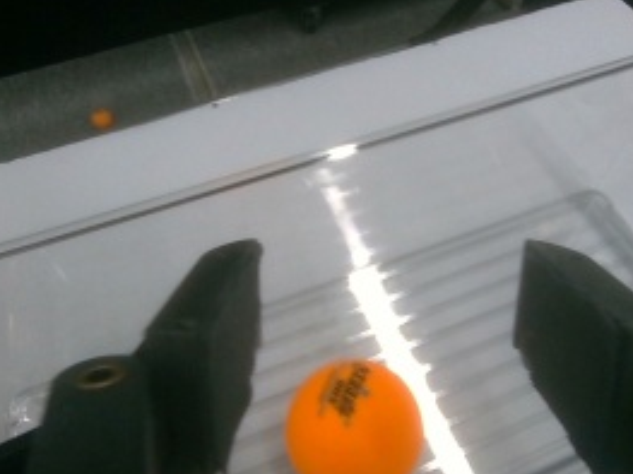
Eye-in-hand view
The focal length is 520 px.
<question>Distance of pixel 277,364 from the lens? (in centimetres) Tell me briefly.</question>
<answer>Roughly 18.6 centimetres.</answer>
<question>Which one is more distant from the lens: pixel 253,150 or pixel 607,253? Tell me briefly.</question>
<answer>Pixel 253,150, by depth.</answer>
<question>How far would I have to move to get from pixel 287,109 to pixel 607,253 in a straight line? (in centimetres) Tell me briefly.</question>
<answer>Somewhere around 16.0 centimetres.</answer>
<question>How far does pixel 542,453 lie from the point of view of this shot? (in centimetres) Tell me briefly.</question>
<answer>Close to 16.7 centimetres.</answer>
<question>quick check: pixel 287,109 or pixel 383,251 closer to cam? Tell me briefly.</question>
<answer>Pixel 383,251 is nearer the lens.</answer>
<question>Looking at this photo, what's the depth of pixel 277,390? (in centimetres) Tell me briefly.</question>
<answer>Looks like 18.1 centimetres.</answer>
<question>how far apart pixel 542,453 and pixel 383,251
(in centimetres) Tell me briefly.</question>
<answer>Close to 9.1 centimetres.</answer>
